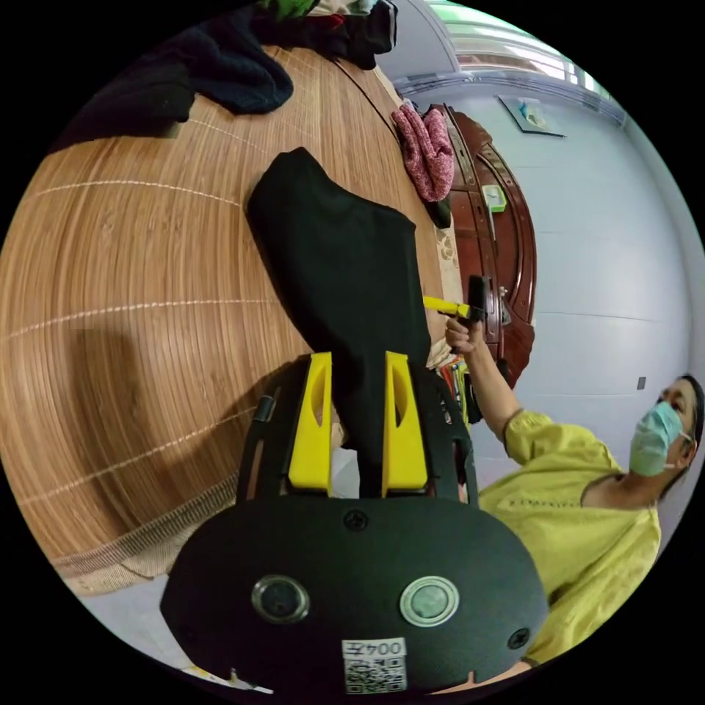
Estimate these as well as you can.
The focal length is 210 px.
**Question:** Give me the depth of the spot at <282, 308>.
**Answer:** 0.191 meters.

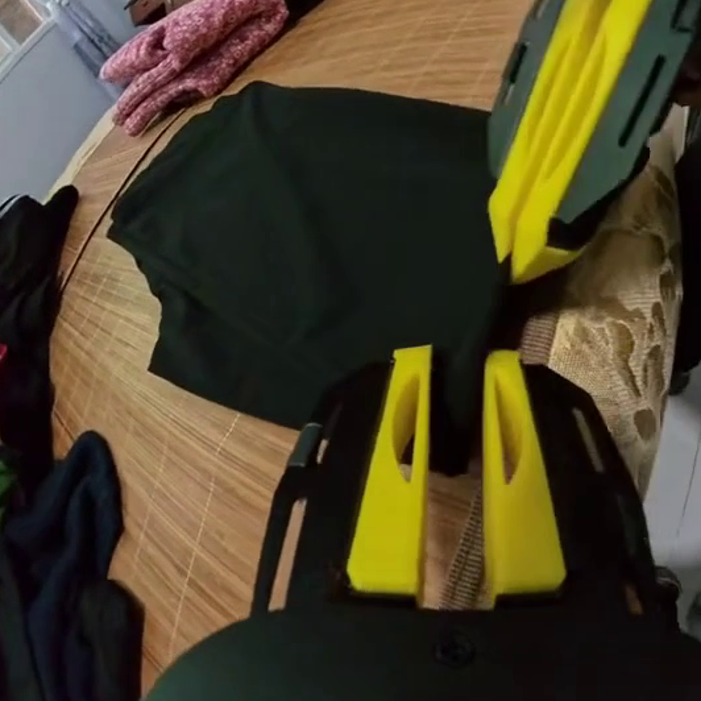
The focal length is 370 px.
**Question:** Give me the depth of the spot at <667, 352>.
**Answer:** 0.211 meters.

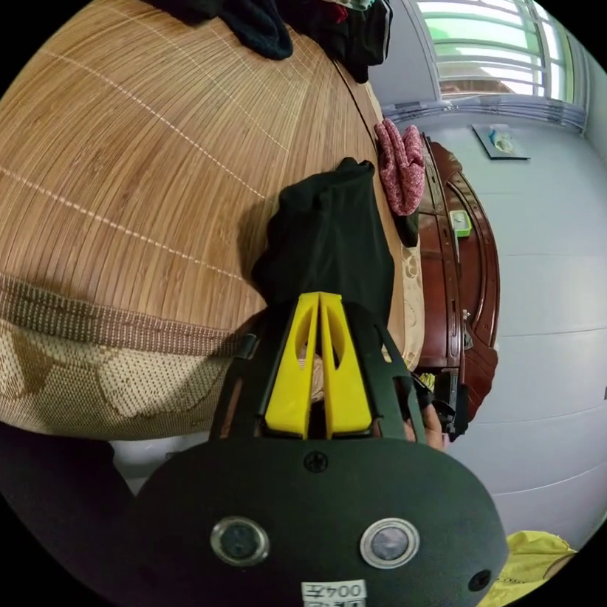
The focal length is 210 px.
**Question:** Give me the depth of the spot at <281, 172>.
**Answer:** 0.214 meters.

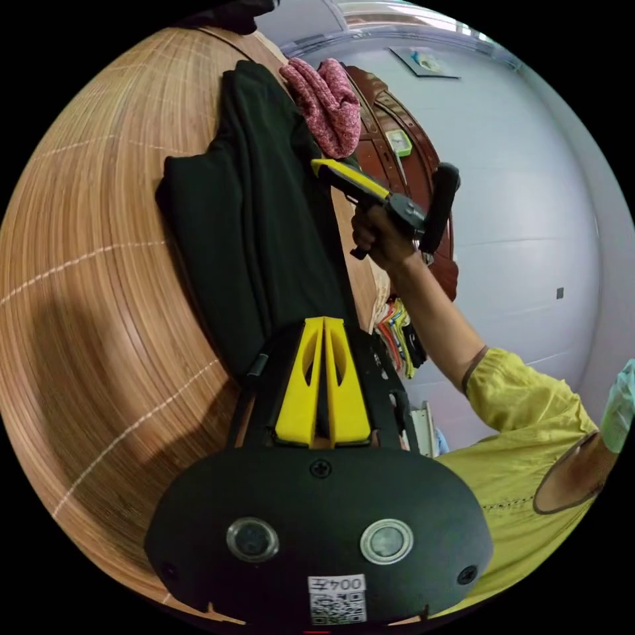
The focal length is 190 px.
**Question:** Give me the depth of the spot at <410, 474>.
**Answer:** 0.043 meters.

